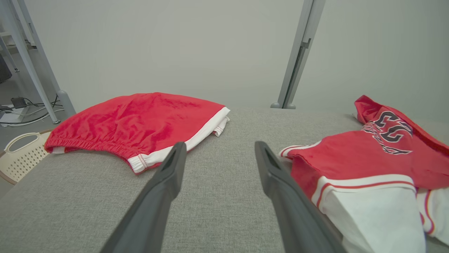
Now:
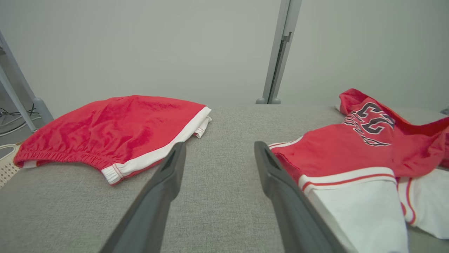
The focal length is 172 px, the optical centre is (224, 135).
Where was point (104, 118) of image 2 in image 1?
[129, 112]
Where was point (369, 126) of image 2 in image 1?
[388, 135]
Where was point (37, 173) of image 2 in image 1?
[65, 159]
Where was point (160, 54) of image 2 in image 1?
[181, 55]
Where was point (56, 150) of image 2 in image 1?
[84, 139]
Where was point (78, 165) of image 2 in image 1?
[104, 154]
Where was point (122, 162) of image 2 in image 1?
[147, 153]
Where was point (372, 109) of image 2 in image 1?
[389, 117]
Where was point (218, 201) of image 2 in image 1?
[235, 197]
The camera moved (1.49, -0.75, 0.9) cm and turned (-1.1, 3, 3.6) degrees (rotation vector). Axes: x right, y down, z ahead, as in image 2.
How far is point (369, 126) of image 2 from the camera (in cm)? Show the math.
Same point in image 1: (388, 135)
Lens distortion: too large to triangulate
Depth ~ 29.8 cm
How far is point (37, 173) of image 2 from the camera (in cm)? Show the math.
Same point in image 1: (65, 159)
Lens distortion: too large to triangulate
Depth ~ 23.5 cm
